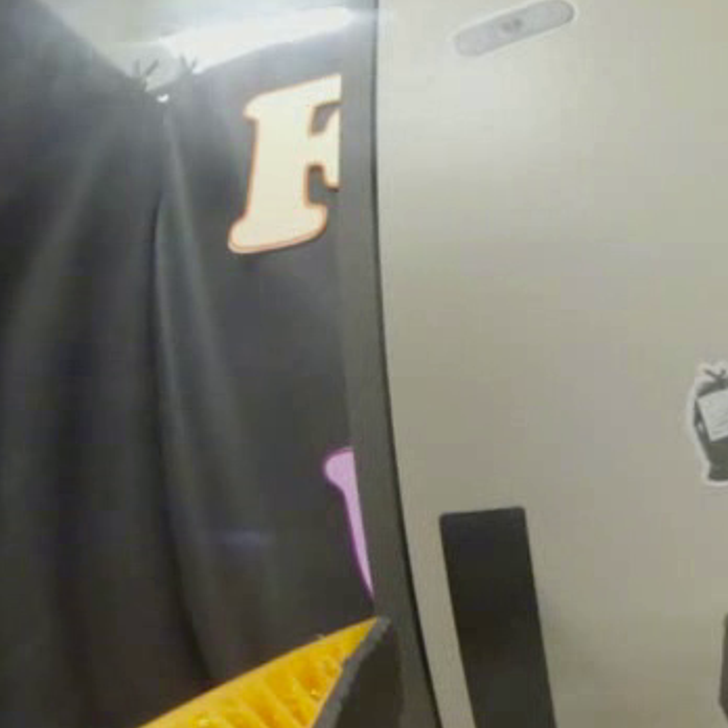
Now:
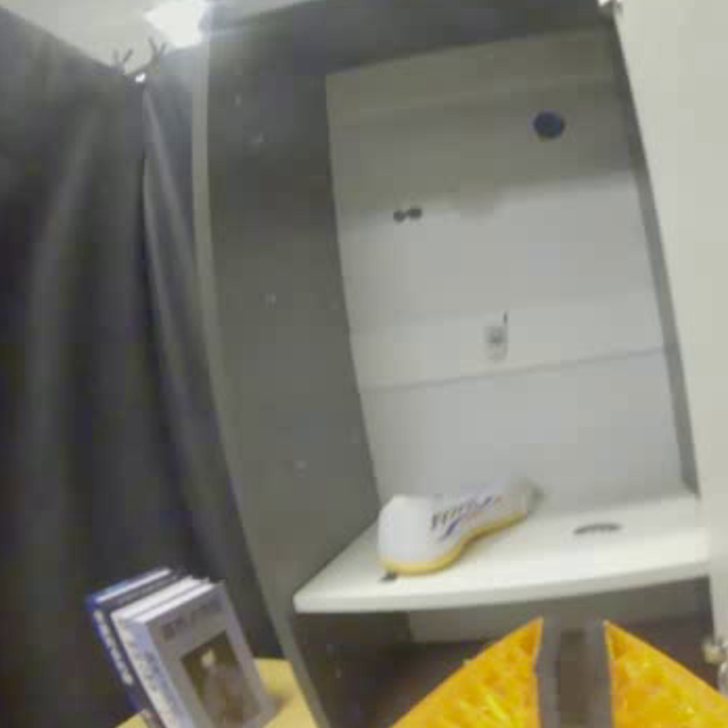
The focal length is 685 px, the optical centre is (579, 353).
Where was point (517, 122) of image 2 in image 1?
hidden
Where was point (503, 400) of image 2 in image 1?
hidden
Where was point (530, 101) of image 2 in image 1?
hidden
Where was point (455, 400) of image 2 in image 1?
hidden
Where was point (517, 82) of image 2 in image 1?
hidden
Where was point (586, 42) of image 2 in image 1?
hidden
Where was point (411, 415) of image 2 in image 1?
hidden
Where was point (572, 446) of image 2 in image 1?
hidden
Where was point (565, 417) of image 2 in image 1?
hidden
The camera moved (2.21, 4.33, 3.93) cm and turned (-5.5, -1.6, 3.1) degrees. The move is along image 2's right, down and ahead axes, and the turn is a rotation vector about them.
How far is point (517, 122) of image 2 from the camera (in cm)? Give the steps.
In image 1: hidden, so can't triangulate
Depth by eye ≈ 55.2 cm
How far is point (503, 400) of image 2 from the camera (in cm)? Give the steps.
In image 1: hidden, so can't triangulate
Depth by eye ≈ 56.0 cm
